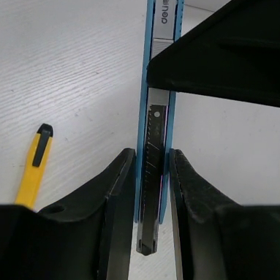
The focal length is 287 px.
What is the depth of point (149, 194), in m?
0.132
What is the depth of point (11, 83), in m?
0.252
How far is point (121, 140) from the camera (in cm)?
29.0
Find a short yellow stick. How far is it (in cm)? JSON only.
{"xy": [33, 175], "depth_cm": 24.1}
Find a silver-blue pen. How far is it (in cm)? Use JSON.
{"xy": [163, 13], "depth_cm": 13.7}
